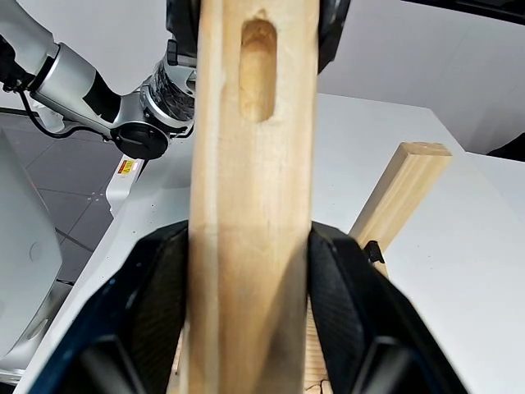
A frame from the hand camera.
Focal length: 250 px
Report the depth value at the mortise. Round it.
The depth is 3 inches.
